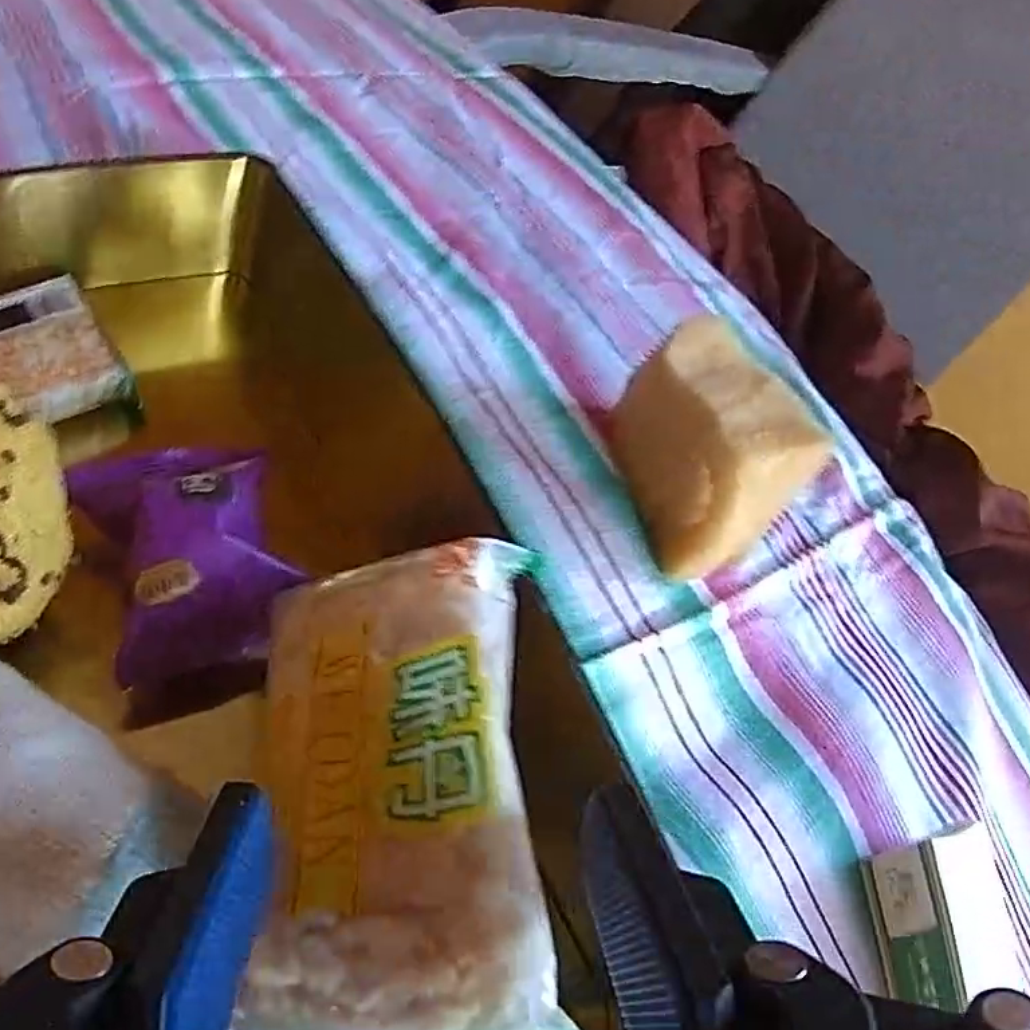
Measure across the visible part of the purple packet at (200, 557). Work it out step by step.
Real span ≈ 4.6 cm
Opposite edges: (187, 470), (217, 666)
Apparent span = sqrt((217 - 187)^2 + (666 - 470)^2) = 198 px
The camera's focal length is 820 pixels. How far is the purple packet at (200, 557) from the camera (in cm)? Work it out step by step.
Depth = focal length * real span / apparent span = 820 * 4.6 / 198 = 19.1 cm
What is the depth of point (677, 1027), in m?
0.072
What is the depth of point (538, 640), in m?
0.171
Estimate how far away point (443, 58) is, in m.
0.449
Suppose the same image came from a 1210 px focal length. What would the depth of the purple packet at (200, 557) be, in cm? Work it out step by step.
Depth = focal length * real span / apparent span = 1210 * 4.6 / 198 = 28.1 cm
